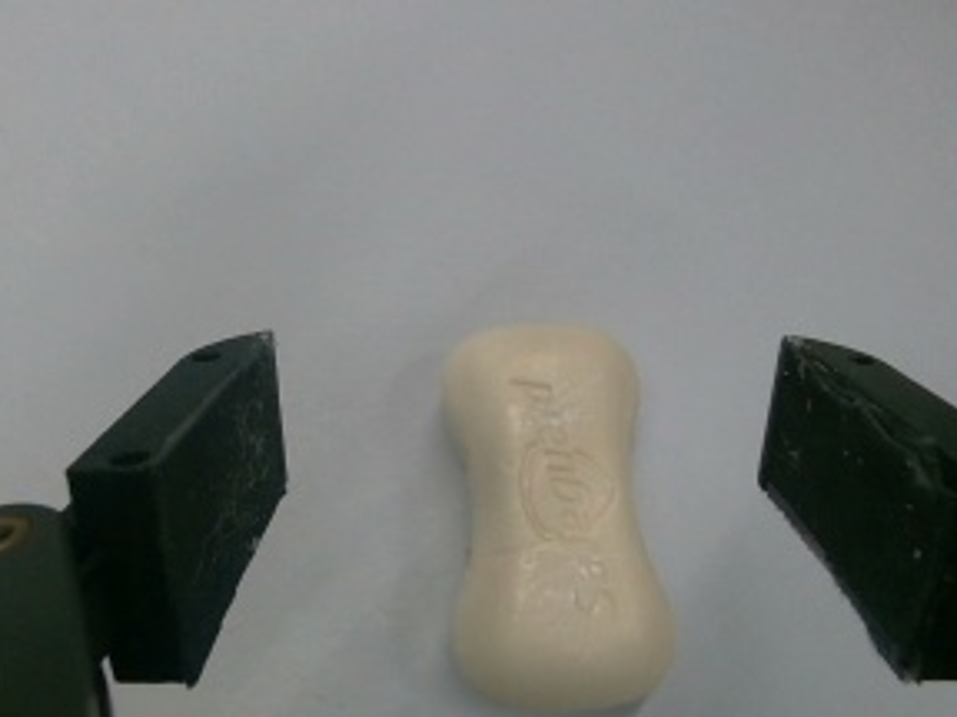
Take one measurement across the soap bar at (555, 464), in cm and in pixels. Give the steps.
Physical size ≈ 8.9 cm
Endpoints: (550, 328), (566, 709)
Size in the image = √((566 − 550)² + (709 − 328)²) = 381 px
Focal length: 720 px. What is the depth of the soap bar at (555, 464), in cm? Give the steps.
Distance from the camera = focal length × physical size / size in the image = 720 × 8.9 / 381 = 16.8 cm
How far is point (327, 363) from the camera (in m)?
0.205
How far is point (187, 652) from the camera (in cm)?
7.8
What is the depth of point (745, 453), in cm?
20.5
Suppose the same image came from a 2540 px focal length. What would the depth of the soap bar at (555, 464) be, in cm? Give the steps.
Distance from the camera = focal length × physical size / size in the image = 2540 × 8.9 / 381 = 59.3 cm
